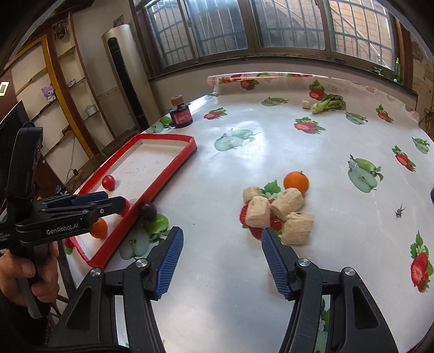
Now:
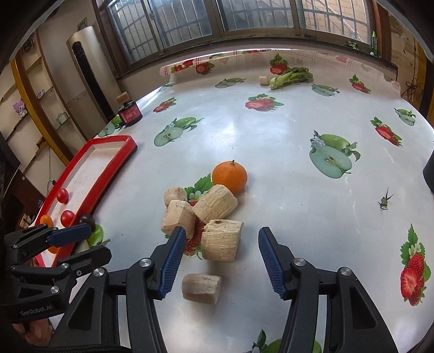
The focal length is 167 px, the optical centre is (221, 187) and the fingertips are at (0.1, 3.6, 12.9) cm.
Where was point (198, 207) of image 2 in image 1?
[278, 203]
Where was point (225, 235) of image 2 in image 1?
[305, 222]
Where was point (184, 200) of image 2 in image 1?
[264, 197]
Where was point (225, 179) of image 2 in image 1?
[297, 184]
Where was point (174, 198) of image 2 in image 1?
[256, 195]
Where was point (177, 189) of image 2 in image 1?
[256, 188]
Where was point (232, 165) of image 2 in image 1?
[301, 174]
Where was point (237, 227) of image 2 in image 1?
[312, 217]
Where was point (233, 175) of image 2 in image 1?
[302, 182]
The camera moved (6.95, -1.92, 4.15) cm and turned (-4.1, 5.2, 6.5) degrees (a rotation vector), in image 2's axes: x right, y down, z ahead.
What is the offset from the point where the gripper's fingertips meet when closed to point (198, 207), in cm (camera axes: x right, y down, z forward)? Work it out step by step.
Same point in image 1: (278, 203)
Lens distortion: small
Corrected for the turn = (278, 203) rotated by (4.1, -5.2, -6.5) degrees = (262, 185)
Shift in x = 262 - 198 = 64 px
Pixels from centre = 262 - 221 = 41 px
Depth = (focal length * move right - pixels from centre * move ahead) / shift = (167 * 6.95 - 41 * 4.15) / 64 = (1160.65 - 170.15) / 64 = 990.5 / 64 = 15.5 cm
Right of the camera = (x - centre x) * depth / focal length = (198 - 221) * 15.5 / 167 = -2.1 cm
Down from the camera = (y - centre y) * depth / focal length = (207 - 187) * 15.5 / 167 = 1.9 cm
From the fingertips = (right, down, depth) - fingertips = (-2.1, 1.9, 15.5) - (0.1, 3.6, 12.9) = (-2.2, -1.7, 2.6) cm
Is that point where the fingertips would close? no
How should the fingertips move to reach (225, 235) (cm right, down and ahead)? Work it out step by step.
Same point in image 1: (305, 222)
Lens distortion: too large to triangulate
Estimated depth ~ 11.6 cm
Right of the camera ~ 0.3 cm
Down from the camera ~ 3.5 cm
From the fingertips = (right, down, depth) - fingertips = (0.3, 3.5, 11.6) - (0.1, 3.6, 12.9) = (0.2, -0.1, -1.3) cm
Is that point where the fingertips would close? yes
